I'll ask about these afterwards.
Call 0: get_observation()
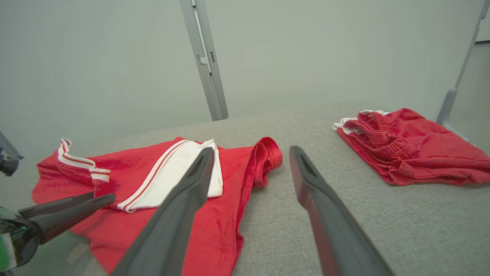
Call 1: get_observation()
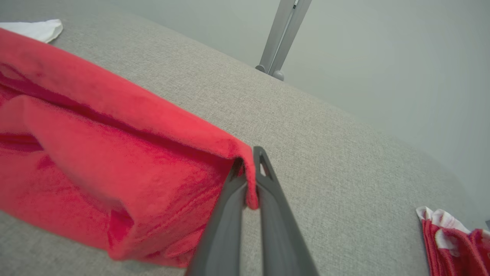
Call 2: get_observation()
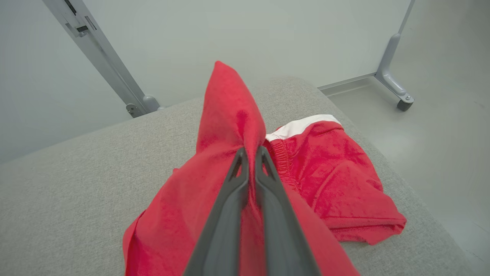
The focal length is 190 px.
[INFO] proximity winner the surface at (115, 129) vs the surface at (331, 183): the surface at (331, 183)
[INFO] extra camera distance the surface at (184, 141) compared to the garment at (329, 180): 0.096 metres
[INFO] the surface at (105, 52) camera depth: 0.452 metres
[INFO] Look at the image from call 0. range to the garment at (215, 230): 0.203 metres
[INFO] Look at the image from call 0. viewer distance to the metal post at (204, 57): 0.589 metres
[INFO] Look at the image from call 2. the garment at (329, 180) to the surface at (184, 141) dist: 0.230 metres
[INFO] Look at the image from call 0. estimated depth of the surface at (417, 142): 0.250 metres
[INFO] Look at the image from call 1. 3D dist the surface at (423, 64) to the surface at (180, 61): 0.511 metres
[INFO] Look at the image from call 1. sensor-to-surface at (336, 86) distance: 0.515 metres
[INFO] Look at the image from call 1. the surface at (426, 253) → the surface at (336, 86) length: 0.429 metres
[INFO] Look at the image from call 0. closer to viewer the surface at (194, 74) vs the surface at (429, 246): the surface at (429, 246)
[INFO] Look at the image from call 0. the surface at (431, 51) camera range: 0.569 metres
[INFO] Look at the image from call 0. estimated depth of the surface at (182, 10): 0.523 metres
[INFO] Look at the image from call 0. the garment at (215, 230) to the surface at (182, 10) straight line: 0.579 metres
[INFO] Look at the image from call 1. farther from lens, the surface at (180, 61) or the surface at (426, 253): the surface at (180, 61)
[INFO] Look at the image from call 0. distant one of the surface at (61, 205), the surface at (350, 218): the surface at (61, 205)
